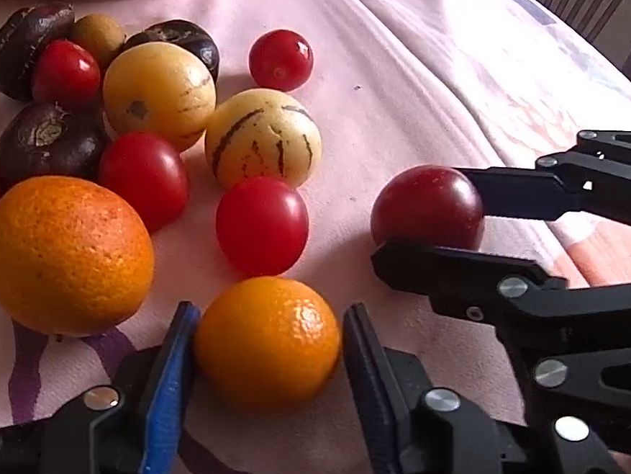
Give me the width of the small orange near (267, 343), please. Report lengths in mm. Leave out the unit.
34

Say which is more distant from the camera: the small orange near (267, 343) or the pink cloth near (475, 92).
pink cloth

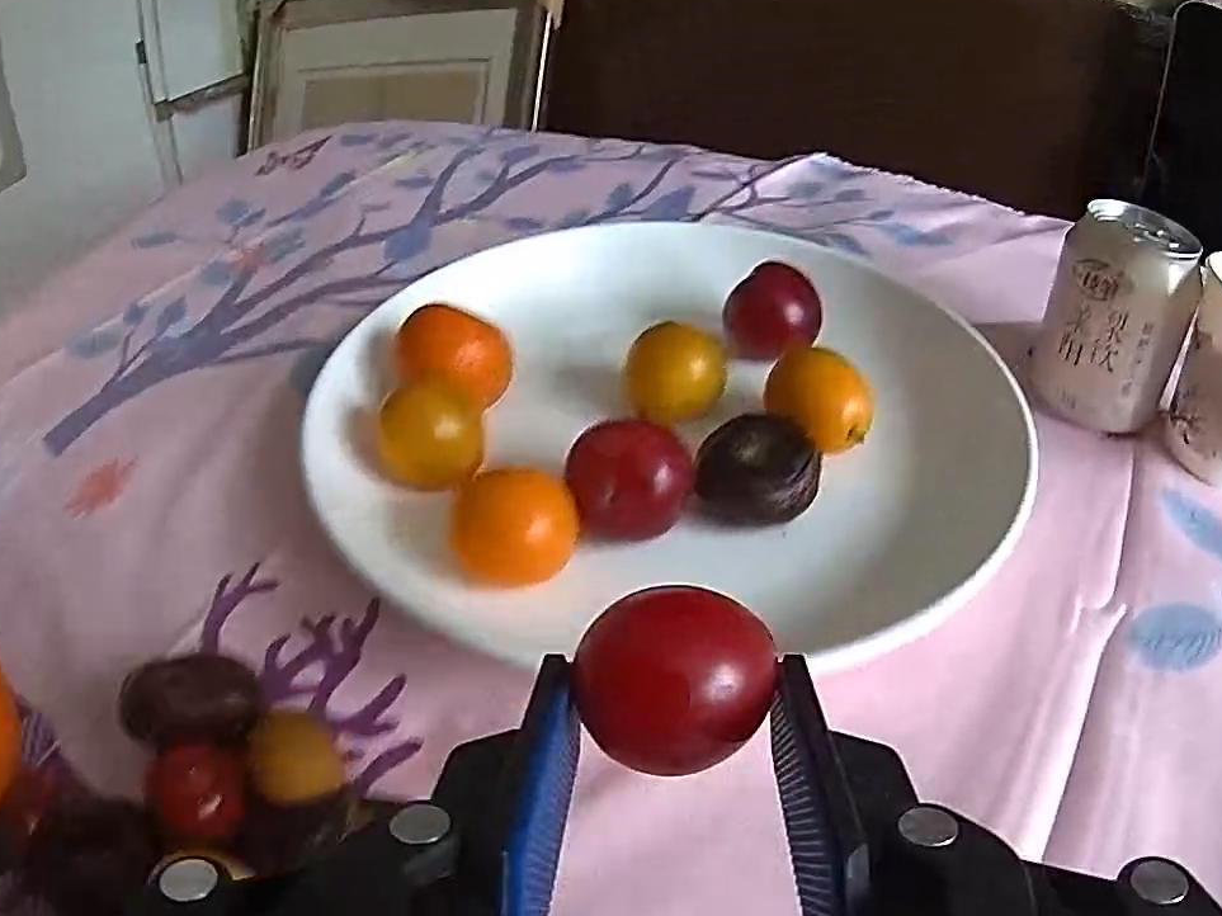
Give me the width of the red fruit near (674, 673), please. Report lengths in mm. Leave out the unit.
29

Say which is more distant from the camera: the red fruit near (674, 673) or the white plate near (921, 513).
white plate

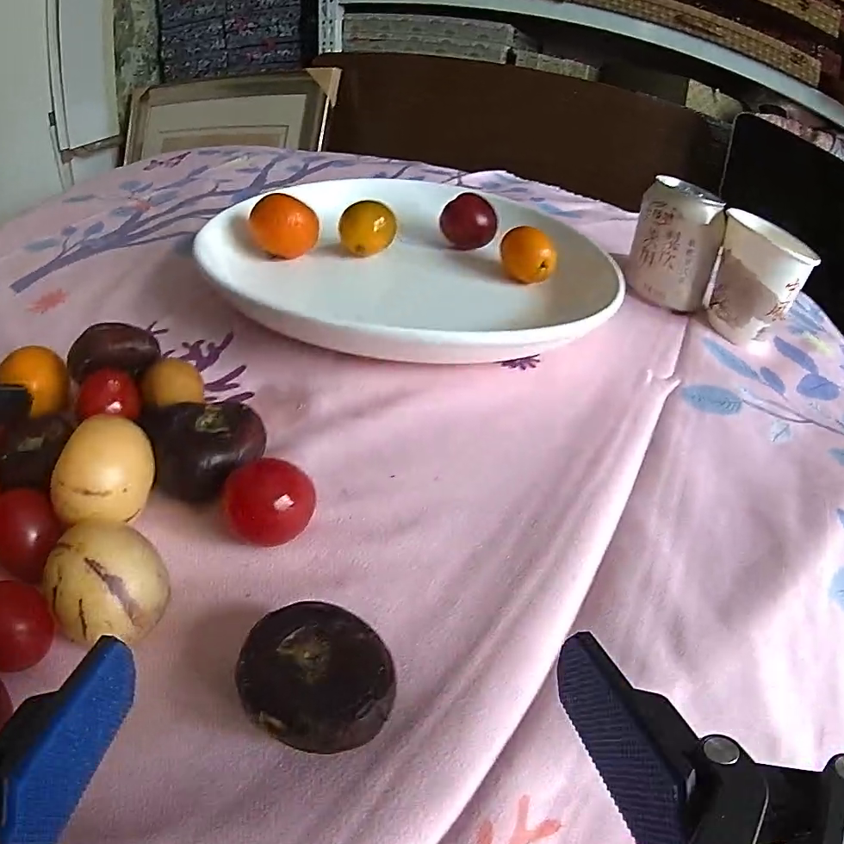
Say which is more distant from the camera: the tangerine near (284, 227) or the red cherry tomato near (269, 496).
tangerine

